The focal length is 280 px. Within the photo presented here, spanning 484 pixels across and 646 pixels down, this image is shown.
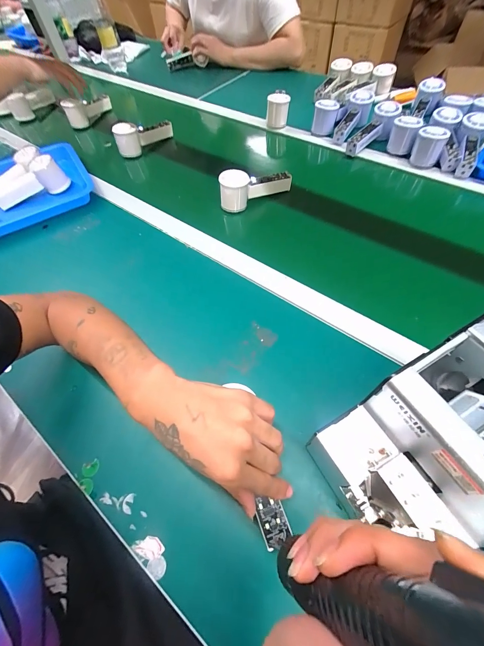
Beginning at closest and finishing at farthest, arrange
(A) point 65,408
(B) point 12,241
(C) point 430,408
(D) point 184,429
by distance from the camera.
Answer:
1. (C) point 430,408
2. (D) point 184,429
3. (A) point 65,408
4. (B) point 12,241

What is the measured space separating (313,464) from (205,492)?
0.122 metres

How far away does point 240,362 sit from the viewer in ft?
1.251

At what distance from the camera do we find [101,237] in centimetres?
57.2

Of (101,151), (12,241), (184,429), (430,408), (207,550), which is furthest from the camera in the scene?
(101,151)

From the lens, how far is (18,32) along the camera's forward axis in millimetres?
1459

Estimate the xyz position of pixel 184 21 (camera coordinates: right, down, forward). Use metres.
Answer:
(-0.249, -1.306, 1.204)

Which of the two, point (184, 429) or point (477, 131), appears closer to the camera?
point (184, 429)

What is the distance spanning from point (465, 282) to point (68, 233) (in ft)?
2.457

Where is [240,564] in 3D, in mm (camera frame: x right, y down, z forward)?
(-2, 228, 262)

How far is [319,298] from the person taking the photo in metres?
0.422

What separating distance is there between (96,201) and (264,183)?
0.372 m

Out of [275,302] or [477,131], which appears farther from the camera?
[477,131]

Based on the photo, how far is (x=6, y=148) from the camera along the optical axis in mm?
806

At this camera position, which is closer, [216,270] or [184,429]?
[184,429]

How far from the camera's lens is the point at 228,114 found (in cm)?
84.6

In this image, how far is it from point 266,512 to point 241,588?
6.8 cm

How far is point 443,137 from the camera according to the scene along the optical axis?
1.846 ft

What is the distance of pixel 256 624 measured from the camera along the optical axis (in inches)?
9.27

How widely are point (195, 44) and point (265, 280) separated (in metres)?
1.199

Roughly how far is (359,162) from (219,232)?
0.381 metres

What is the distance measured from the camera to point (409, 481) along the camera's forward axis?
206 millimetres

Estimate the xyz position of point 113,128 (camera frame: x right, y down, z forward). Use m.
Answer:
(-0.324, -0.490, 0.700)
